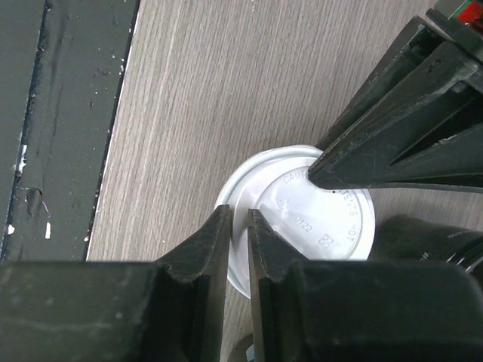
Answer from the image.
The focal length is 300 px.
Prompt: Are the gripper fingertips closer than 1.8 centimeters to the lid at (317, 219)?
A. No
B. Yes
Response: A.

